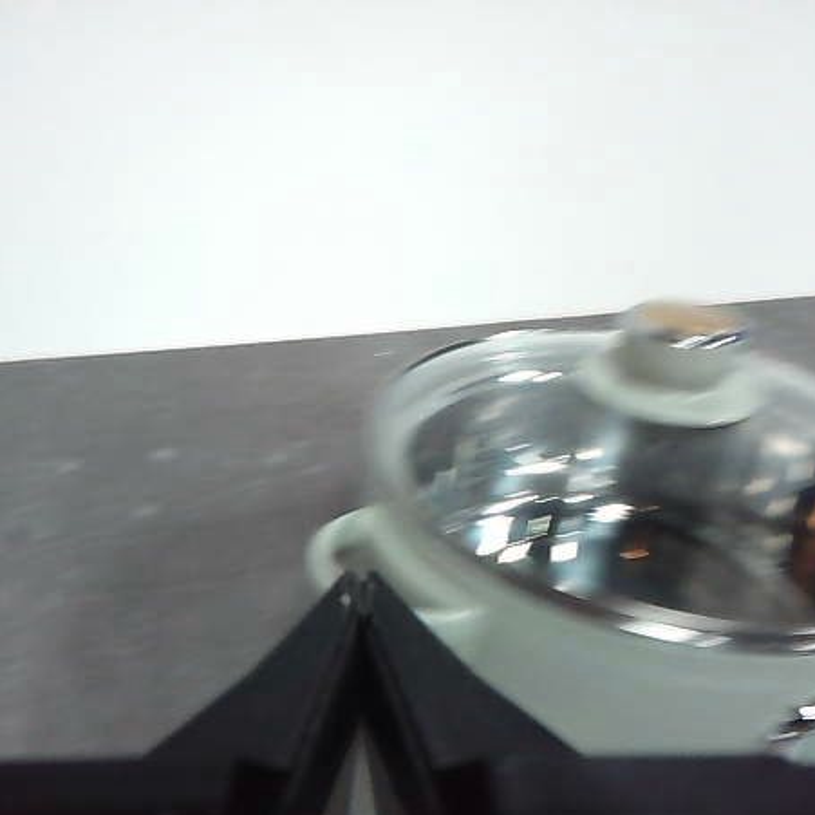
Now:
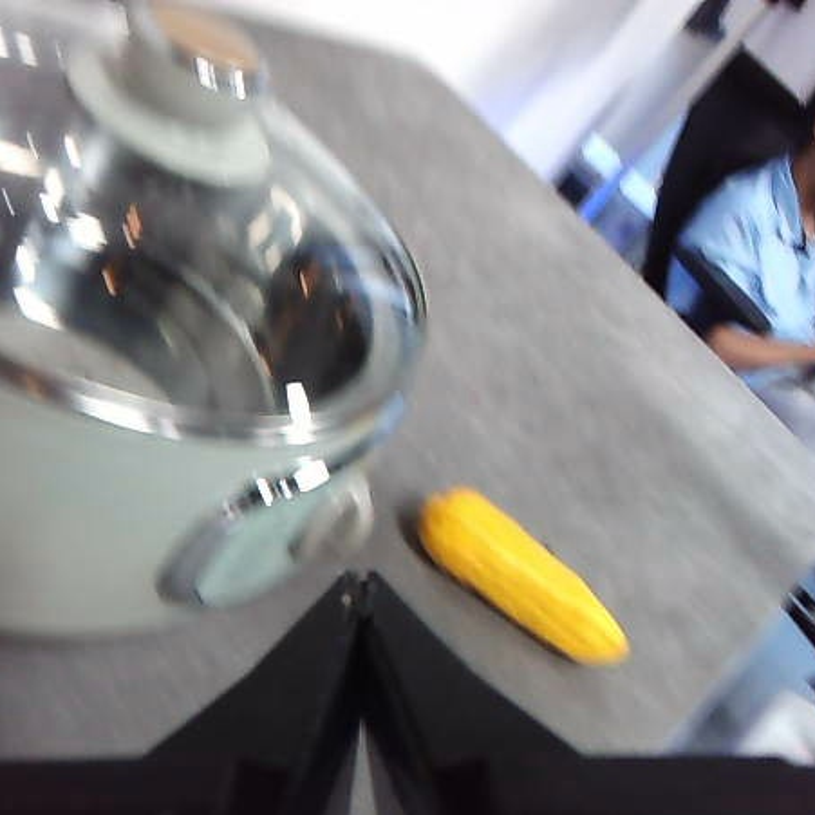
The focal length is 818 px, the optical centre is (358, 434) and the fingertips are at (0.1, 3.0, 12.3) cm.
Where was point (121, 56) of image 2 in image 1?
[620, 353]
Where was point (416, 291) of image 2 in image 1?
out of view
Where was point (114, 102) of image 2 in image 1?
[616, 388]
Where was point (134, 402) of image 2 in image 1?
[674, 617]
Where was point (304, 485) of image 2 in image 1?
out of view
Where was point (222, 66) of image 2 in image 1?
[712, 336]
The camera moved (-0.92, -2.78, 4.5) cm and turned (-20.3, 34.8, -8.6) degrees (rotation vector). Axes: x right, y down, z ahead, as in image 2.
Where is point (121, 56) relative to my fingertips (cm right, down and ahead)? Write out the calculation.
Match in image 1: (620, 353)
Lens distortion: small, but the point shifts too little to triangulate reliably
Depth by eye: about 24.8 cm
Right of the camera = (x - centre x) * depth / focal length = (121 - 358) * 24.8 / 818 = -7.2 cm
Down from the camera = (y - centre y) * depth / focal length = (56 - 434) * 24.8 / 818 = -11.5 cm
Offset = (right, down, depth) - fingertips = (-7.2, -11.5, 24.8) - (0.1, 3.0, 12.3) = (-7.3, -14.5, 12.5) cm
Between the fingers? no
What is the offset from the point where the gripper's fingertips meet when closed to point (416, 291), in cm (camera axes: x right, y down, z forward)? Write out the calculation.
Match in image 1: out of view, so can't triangulate
Depth by eye: about 34.6 cm
Right of the camera = (x - centre x) * depth / focal length = (416 - 358) * 34.6 / 818 = 2.5 cm
Down from the camera = (y - centre y) * depth / focal length = (291 - 434) * 34.6 / 818 = -6.0 cm
Offset = (right, down, depth) - fingertips = (2.5, -6.0, 34.6) - (0.1, 3.0, 12.3) = (2.4, -9.0, 22.3) cm
Between the fingers? no
